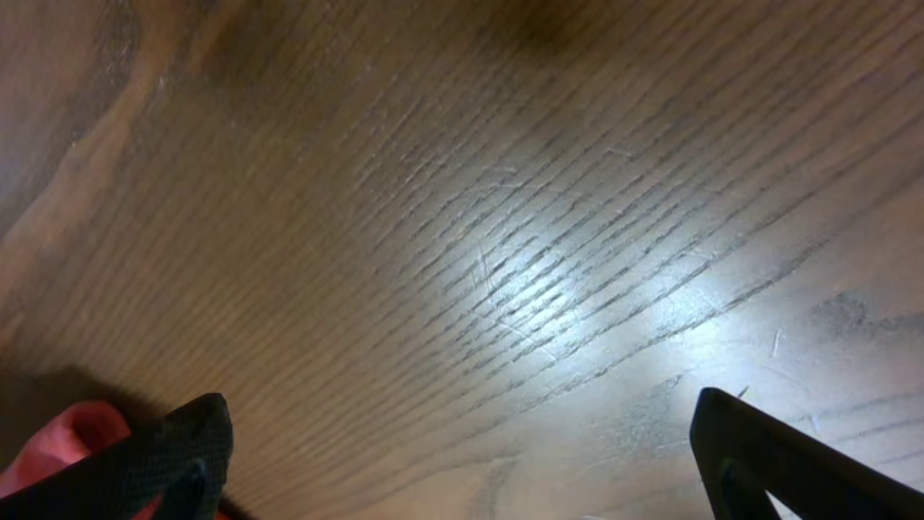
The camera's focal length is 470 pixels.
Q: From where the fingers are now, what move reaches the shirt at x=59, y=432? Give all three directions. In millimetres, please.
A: 175 mm left, then 83 mm down, then 80 mm forward.
